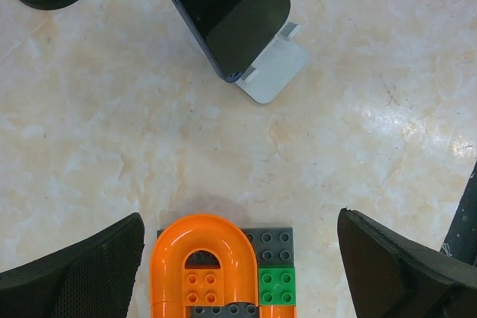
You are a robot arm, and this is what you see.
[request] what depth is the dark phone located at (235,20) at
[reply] 7.6 inches or so.
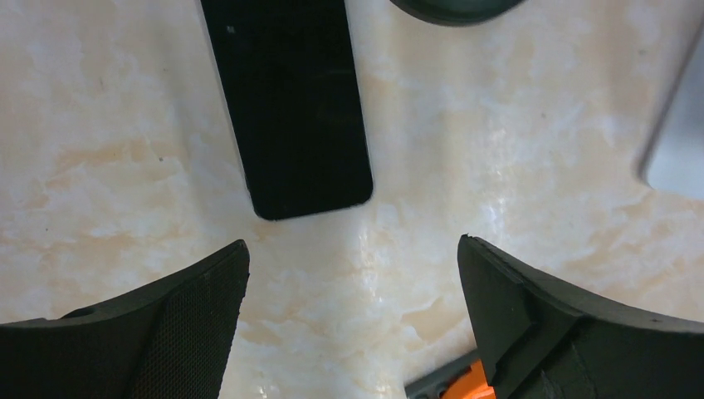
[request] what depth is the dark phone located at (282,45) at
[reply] 7.2 inches or so.
